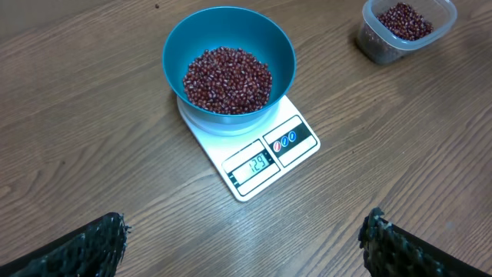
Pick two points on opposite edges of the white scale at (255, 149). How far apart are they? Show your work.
True size ≈ 14.8 cm
Edges: (207, 153), (287, 99)
Size in pixels = √((287 - 207)² + (153 - 99)²) = 97 px
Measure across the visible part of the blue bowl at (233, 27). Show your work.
True size ≈ 16.3 cm
Edges: (183, 101), (274, 22)
Size in pixels = √((274 - 183)² + (101 - 22)²) = 121 px
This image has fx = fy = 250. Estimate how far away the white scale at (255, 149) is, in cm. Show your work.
Distance = focal length × true size / size in pixels = 250 × 14.8 / 97 = 38.1 cm
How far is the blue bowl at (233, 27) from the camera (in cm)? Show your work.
Distance = focal length × true size / size in pixels = 250 × 16.3 / 121 = 33.7 cm
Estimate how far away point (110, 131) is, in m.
0.366
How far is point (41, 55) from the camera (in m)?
0.403
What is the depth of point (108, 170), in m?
0.346
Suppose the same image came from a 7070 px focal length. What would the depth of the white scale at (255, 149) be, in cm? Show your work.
Distance = focal length × true size / size in pixels = 7070 × 14.8 / 97 = 1078.7 cm
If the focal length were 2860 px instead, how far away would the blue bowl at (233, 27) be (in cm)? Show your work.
Distance = focal length × true size / size in pixels = 2860 × 16.3 / 121 = 385.3 cm
